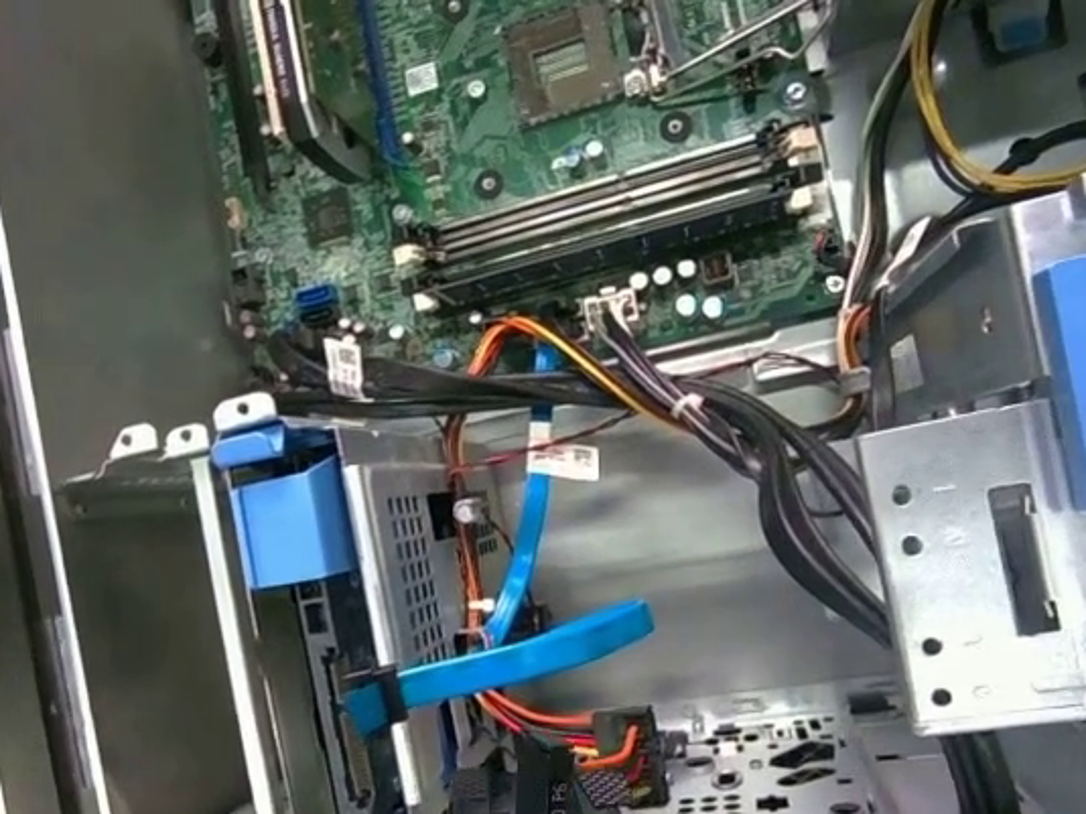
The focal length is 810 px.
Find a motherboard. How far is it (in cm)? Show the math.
Position in the image: (447, 167)
Endpoints: (226, 184), (823, 184)
Size in the image = 823 - 226 = 597 px
Actual size ≈ 24.9 cm
Distance from the camera = focal length × actual size / size in the image = 810 × 24.9 / 597 = 33.8 cm
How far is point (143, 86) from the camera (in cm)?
31.5
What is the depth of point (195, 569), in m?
0.297
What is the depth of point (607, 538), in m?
0.338
